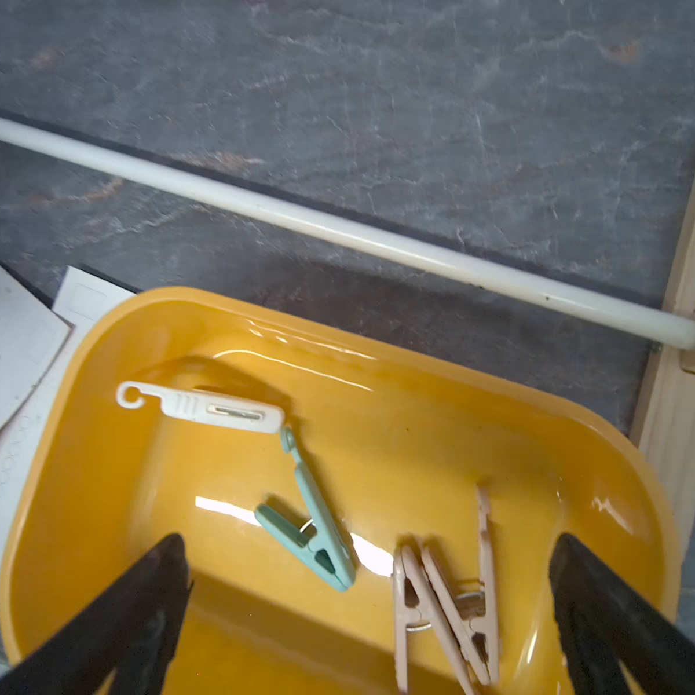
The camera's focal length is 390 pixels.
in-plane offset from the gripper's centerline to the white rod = Right: 0.14 m, then up: 0.01 m.
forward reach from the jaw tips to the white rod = 0.10 m.
